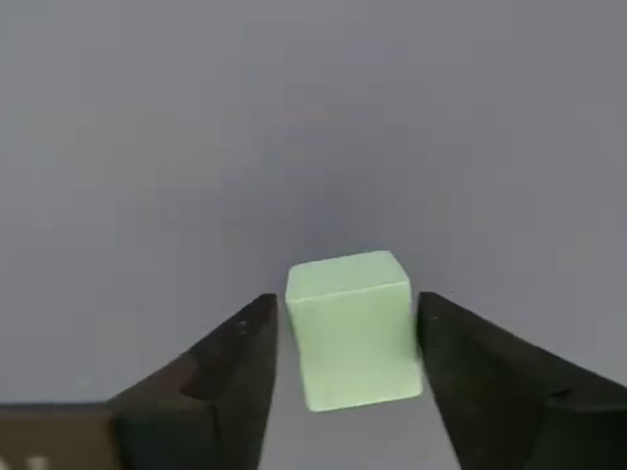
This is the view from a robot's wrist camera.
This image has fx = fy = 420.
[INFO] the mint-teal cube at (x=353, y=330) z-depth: 10cm
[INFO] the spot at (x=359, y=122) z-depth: 13cm
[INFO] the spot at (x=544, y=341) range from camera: 14cm
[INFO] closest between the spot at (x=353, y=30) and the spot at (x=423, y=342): The spot at (x=423, y=342)
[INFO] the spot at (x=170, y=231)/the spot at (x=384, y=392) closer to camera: The spot at (x=384, y=392)
